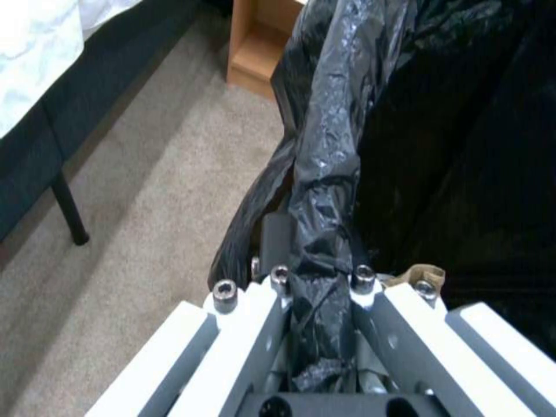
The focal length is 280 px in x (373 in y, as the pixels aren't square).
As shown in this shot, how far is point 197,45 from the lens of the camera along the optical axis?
1.08 meters

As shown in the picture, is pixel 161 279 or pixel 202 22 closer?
pixel 161 279

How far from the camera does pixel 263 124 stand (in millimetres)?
956

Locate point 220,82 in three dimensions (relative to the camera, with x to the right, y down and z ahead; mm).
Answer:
(-199, -331, 1006)

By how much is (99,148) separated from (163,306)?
1.259 ft

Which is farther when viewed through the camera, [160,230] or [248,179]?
[248,179]

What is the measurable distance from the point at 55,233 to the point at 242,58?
68.7 centimetres

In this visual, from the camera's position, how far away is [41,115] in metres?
0.40

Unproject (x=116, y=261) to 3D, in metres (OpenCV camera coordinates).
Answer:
(-0.346, 0.089, 0.611)

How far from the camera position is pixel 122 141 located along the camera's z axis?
77.1 cm

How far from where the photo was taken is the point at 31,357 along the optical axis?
49.4 cm

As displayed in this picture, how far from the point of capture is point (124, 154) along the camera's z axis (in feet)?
2.46

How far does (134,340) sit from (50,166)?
276 mm

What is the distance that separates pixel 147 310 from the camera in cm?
58.0

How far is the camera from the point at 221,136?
0.88 m

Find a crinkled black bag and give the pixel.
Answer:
(324,174)

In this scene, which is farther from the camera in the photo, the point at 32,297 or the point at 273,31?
the point at 273,31

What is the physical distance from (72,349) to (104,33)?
0.43 metres
